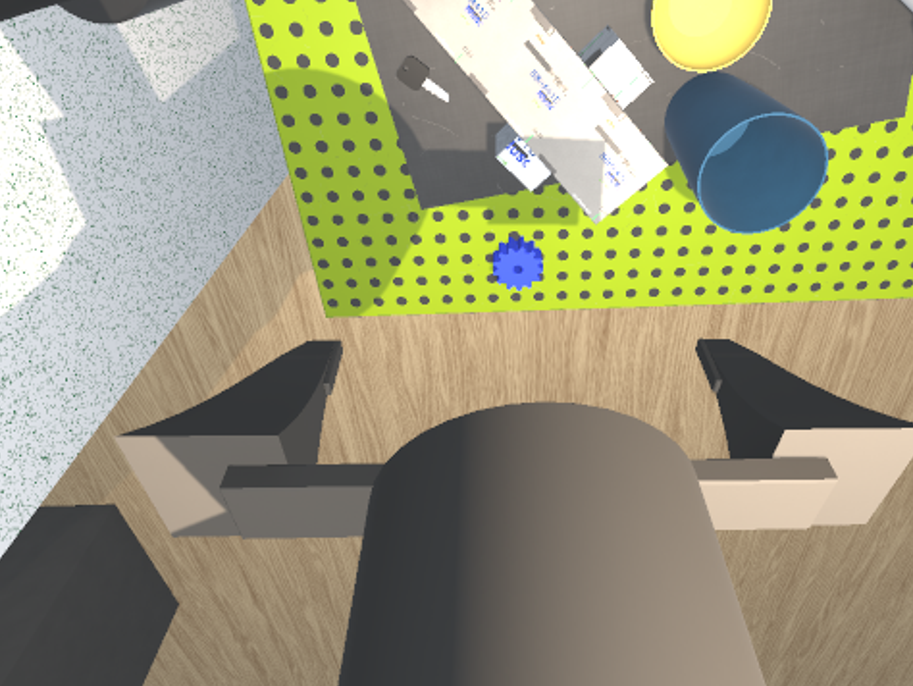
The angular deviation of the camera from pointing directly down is 38 degrees.
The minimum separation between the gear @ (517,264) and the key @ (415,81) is 5 inches.
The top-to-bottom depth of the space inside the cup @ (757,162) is 5 inches.
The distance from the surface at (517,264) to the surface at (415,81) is 7 inches.
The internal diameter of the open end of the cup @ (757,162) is 3 inches.
